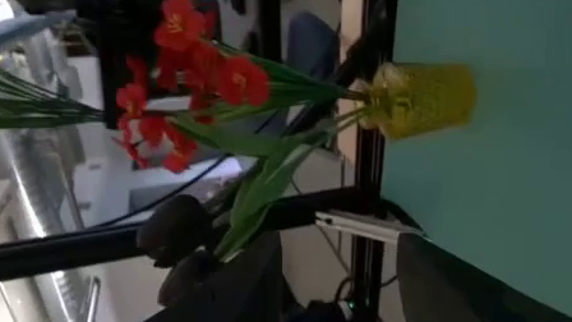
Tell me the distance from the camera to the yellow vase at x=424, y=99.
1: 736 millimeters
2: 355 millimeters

2

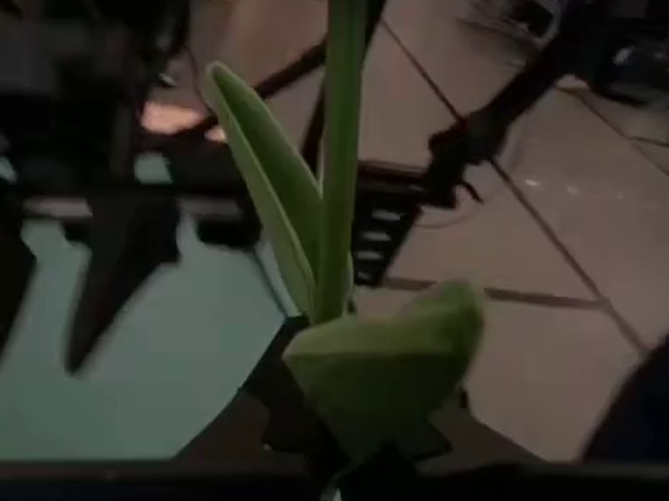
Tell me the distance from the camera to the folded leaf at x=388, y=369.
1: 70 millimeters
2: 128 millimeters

1

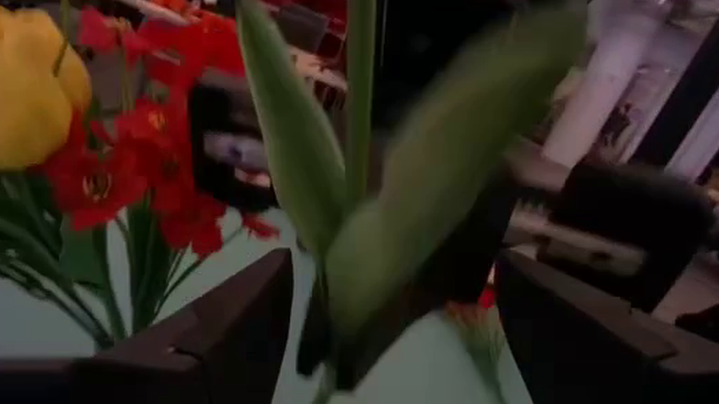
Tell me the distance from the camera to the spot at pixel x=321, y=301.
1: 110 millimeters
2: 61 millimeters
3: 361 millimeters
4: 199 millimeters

1

